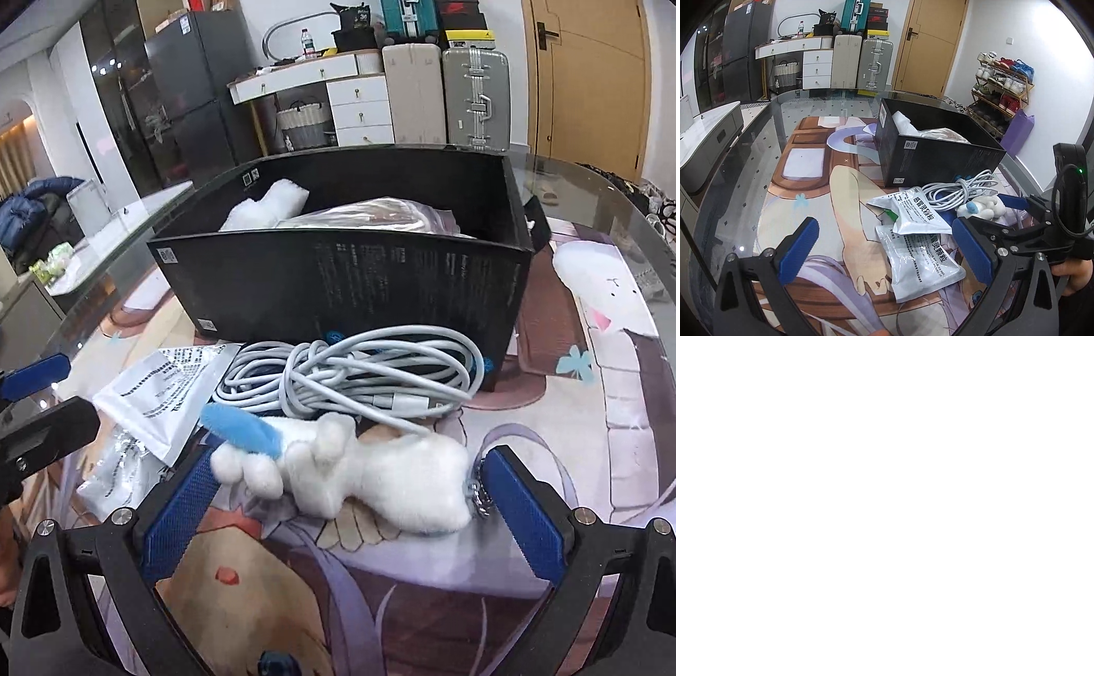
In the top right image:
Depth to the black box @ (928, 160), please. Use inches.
Roughly 6.8 inches from the viewpoint.
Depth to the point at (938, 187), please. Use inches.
Roughly 7.7 inches from the viewpoint.
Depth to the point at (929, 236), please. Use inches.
Roughly 5.7 inches from the viewpoint.
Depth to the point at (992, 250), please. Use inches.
Roughly 2.5 inches from the viewpoint.
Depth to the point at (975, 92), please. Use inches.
Roughly 57.0 inches from the viewpoint.
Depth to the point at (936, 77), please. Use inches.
Roughly 84.5 inches from the viewpoint.
